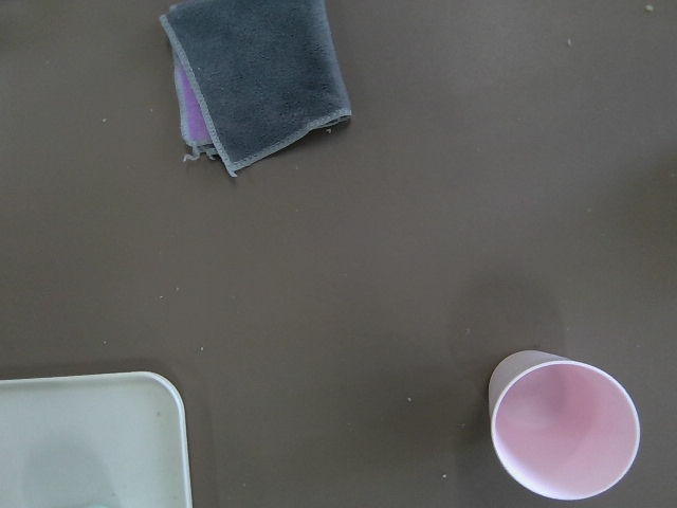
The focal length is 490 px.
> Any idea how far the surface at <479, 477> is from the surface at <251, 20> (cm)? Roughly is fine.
roughly 38 cm
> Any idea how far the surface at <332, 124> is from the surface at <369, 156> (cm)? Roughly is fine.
roughly 4 cm
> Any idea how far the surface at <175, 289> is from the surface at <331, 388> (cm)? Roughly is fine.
roughly 15 cm
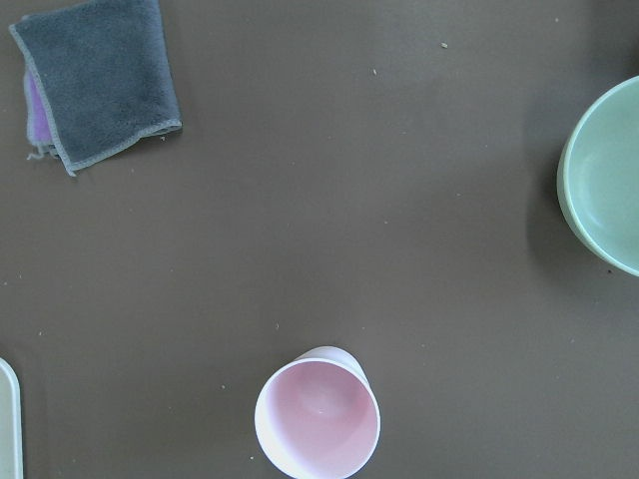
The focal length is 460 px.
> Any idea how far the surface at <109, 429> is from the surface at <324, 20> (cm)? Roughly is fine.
roughly 38 cm
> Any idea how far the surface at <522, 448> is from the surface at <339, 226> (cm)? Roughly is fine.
roughly 22 cm
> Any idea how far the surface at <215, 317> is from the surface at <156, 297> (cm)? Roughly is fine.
roughly 5 cm
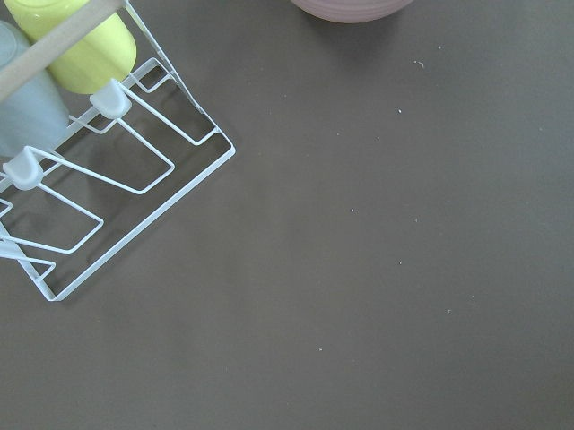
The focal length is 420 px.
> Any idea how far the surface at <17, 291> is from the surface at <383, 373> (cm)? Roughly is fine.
roughly 36 cm
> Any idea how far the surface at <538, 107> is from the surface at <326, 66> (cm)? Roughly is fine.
roughly 21 cm
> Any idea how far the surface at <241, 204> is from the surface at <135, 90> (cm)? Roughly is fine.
roughly 16 cm
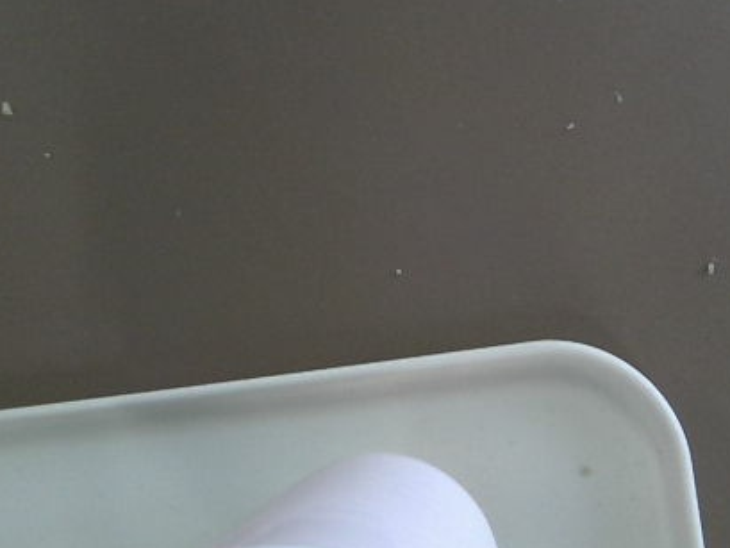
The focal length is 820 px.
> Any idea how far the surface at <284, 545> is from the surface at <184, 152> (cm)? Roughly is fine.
roughly 12 cm
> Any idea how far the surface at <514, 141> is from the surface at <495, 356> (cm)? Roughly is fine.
roughly 6 cm
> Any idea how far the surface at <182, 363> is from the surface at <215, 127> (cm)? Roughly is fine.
roughly 7 cm
